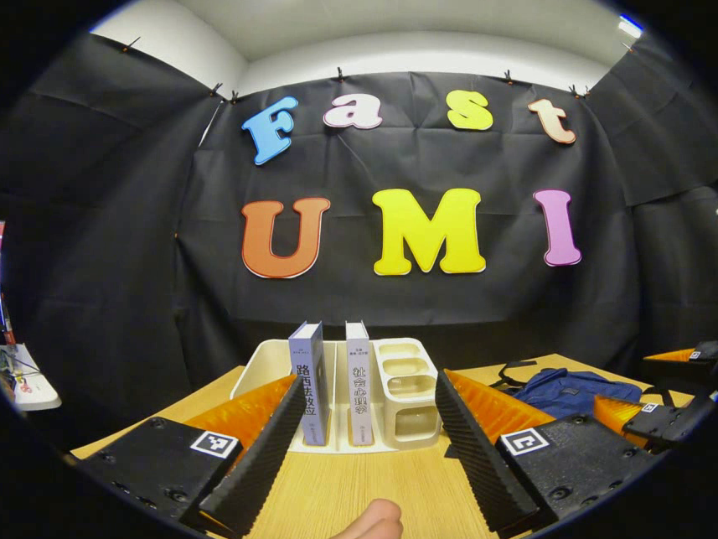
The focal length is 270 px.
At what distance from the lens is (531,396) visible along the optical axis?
402 mm

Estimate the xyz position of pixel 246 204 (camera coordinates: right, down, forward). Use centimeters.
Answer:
(-39.2, -25.1, 83.7)

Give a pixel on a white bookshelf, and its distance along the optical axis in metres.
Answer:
[271,360], 0.528 metres

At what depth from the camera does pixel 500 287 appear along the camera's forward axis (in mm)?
712

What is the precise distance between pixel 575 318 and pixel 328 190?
0.976m

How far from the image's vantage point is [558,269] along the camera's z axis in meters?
0.671

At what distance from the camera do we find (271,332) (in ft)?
2.613

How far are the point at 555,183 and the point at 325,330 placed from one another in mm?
930

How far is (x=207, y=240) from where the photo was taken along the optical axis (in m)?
0.805

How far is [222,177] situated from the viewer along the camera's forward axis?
845 millimetres

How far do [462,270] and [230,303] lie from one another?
2.442 feet

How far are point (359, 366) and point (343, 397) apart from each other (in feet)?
0.811

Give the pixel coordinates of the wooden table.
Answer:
(363, 484)

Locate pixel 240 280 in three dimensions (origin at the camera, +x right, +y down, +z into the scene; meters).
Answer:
(-0.388, 0.041, 0.801)

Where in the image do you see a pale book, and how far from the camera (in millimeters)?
(359,383), 367 millimeters

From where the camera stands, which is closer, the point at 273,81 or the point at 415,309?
the point at 415,309

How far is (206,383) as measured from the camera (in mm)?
786

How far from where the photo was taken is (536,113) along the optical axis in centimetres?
68.4

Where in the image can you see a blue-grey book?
(309,381)

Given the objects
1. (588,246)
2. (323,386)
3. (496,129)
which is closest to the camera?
(323,386)

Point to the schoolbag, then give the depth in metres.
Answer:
[571, 391], 0.360 metres

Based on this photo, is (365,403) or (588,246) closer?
(365,403)
